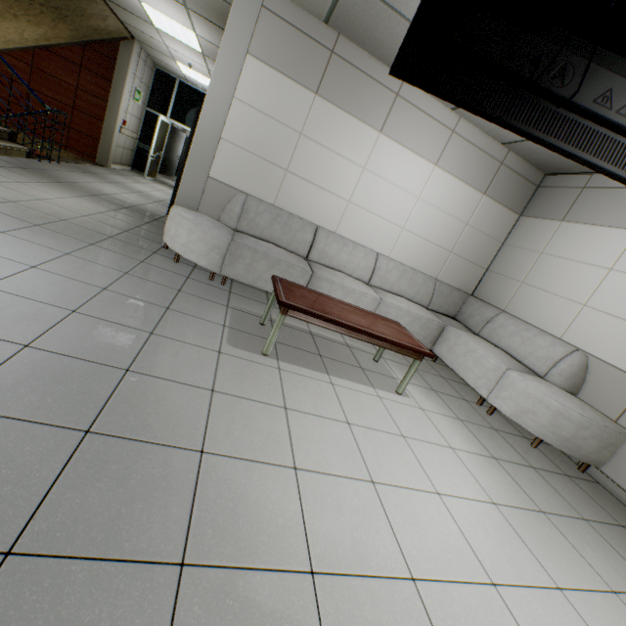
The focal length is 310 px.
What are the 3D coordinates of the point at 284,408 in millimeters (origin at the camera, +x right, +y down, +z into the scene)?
(-197, 650, 2135)

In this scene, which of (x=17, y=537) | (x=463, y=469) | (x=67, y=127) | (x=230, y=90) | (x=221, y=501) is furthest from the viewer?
(x=67, y=127)

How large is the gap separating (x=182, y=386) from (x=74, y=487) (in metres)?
0.77

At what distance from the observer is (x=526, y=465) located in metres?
2.92

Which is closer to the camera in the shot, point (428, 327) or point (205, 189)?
point (205, 189)

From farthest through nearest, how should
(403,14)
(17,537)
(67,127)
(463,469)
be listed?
(67,127) > (403,14) > (463,469) > (17,537)

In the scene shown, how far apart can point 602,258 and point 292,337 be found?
157 inches

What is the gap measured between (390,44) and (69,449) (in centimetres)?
471

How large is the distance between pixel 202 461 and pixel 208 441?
0.13 m

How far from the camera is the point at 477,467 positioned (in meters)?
2.51

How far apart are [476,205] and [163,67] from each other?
1026 centimetres

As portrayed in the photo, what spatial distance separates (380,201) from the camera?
4734mm

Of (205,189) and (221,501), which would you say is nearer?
(221,501)

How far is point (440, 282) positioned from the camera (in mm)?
5352

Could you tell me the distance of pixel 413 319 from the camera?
457 centimetres

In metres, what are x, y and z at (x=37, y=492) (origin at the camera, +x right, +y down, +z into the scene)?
(-0.96, 0.63, 1.09)

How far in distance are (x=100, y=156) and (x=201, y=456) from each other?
1039 cm

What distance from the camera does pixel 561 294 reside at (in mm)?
4227

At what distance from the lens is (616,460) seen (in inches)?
126

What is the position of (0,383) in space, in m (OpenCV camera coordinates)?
(-1.41, 0.32, 1.41)

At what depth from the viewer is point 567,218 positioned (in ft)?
14.8

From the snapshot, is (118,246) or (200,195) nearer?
(118,246)

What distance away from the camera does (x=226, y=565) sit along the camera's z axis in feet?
3.72
